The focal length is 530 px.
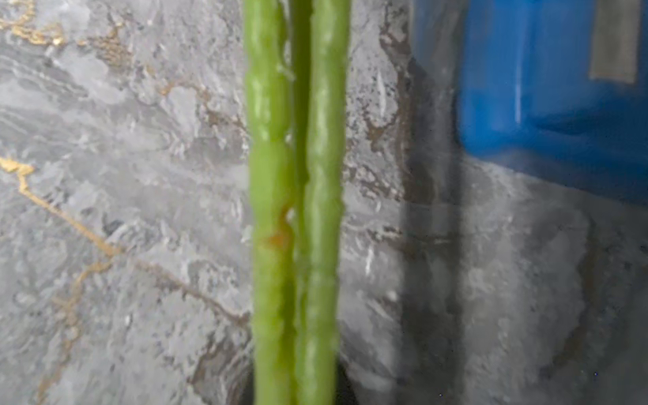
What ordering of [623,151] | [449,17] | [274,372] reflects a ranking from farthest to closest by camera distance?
[449,17]
[623,151]
[274,372]

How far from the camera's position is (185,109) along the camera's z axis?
124 millimetres

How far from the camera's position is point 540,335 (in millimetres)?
145

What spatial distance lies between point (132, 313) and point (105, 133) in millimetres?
39

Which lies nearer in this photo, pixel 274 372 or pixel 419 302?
pixel 274 372

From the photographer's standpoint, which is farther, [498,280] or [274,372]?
[498,280]

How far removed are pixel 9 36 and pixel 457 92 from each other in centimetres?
11.0

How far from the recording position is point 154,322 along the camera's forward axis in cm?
12.6

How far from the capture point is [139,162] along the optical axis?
12.2 centimetres

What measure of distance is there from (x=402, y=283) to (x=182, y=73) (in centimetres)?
7.2

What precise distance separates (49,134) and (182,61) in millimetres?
34

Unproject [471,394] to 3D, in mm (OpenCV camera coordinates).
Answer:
(35, 42, 142)

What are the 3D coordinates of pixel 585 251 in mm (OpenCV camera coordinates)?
(68, 10, 147)

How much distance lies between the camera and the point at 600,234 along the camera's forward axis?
0.147 metres

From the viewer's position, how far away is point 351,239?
0.438 ft

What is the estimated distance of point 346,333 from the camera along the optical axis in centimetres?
13.5

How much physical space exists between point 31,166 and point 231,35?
5.4cm

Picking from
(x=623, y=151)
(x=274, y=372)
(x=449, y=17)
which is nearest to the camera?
(x=274, y=372)

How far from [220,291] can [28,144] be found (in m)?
0.054

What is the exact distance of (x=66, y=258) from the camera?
121mm

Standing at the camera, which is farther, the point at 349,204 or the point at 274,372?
the point at 349,204

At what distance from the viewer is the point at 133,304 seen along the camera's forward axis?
0.125m

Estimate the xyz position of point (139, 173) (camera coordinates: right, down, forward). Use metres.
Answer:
(-0.043, -0.007, 0.123)
